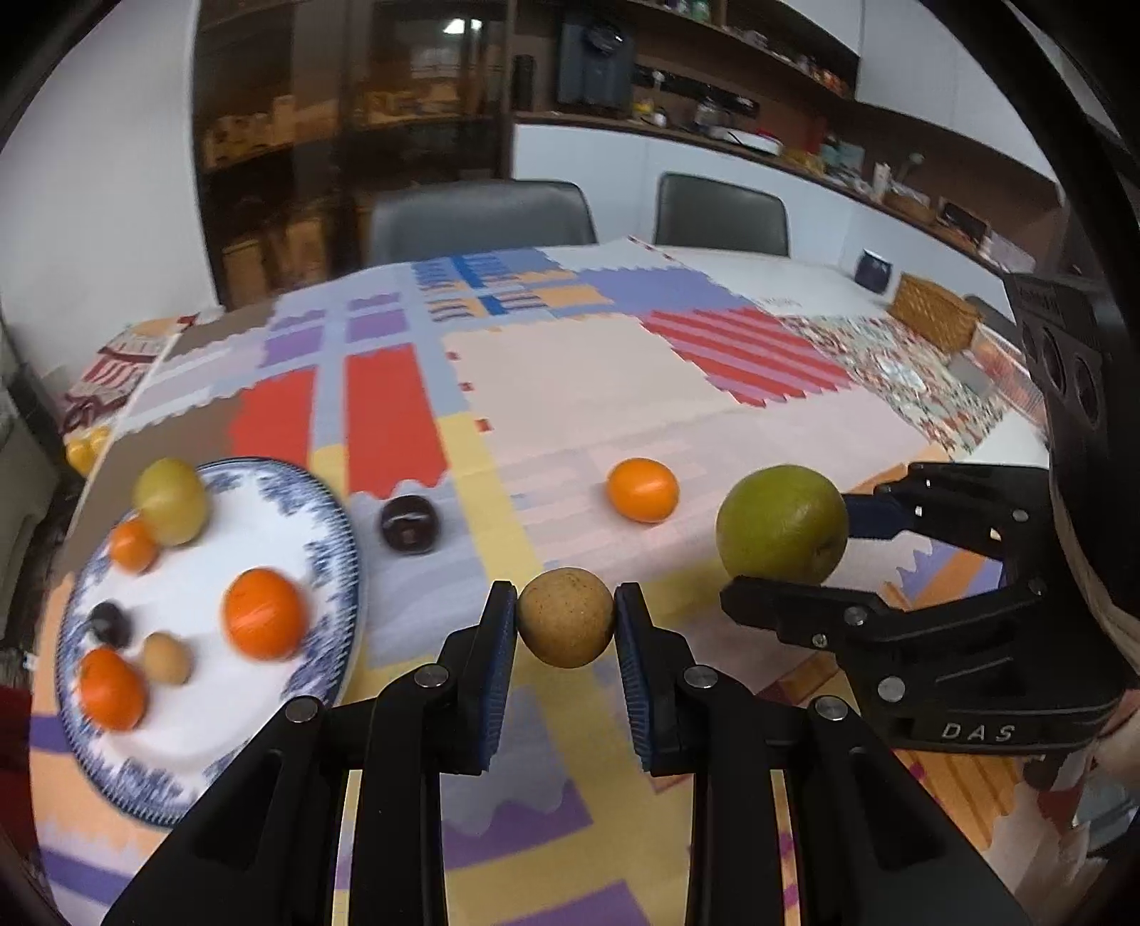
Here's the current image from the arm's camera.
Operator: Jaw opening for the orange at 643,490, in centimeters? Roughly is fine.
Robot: 4
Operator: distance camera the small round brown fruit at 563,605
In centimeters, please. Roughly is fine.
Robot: 11
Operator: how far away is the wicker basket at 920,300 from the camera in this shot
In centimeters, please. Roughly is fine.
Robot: 56
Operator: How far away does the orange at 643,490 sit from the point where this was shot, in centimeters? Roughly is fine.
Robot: 21
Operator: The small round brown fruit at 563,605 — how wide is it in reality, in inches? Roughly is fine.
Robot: 1
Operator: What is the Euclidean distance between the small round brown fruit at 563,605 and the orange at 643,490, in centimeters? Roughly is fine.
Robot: 11
